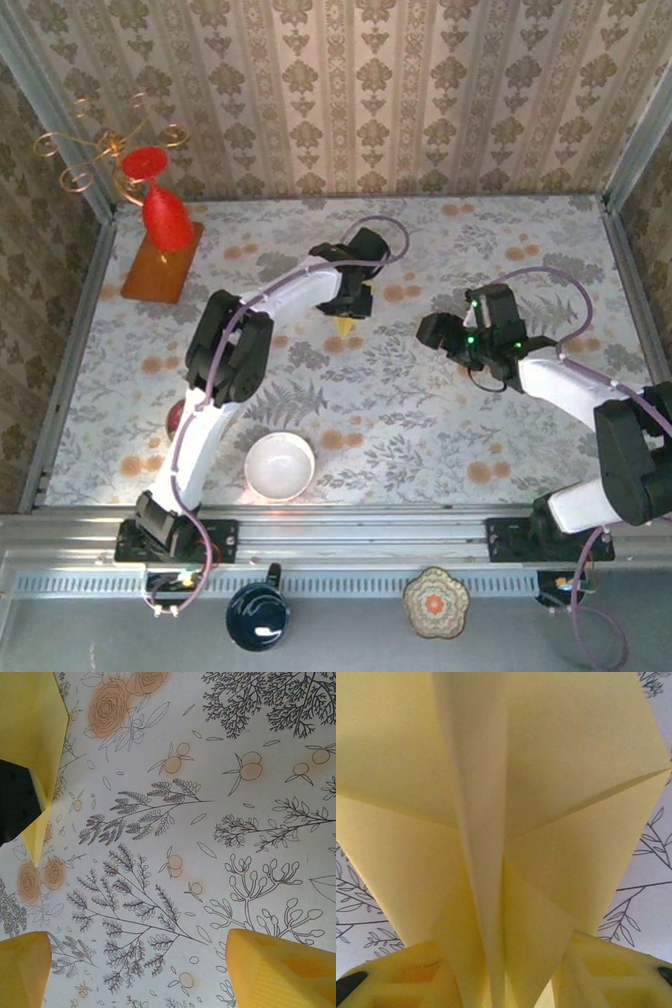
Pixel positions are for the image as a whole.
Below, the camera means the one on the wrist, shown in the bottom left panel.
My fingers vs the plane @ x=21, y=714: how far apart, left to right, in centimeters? Around 10.6 centimeters to the left.
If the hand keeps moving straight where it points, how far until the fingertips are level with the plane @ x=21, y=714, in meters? Around 0.210 meters to go.
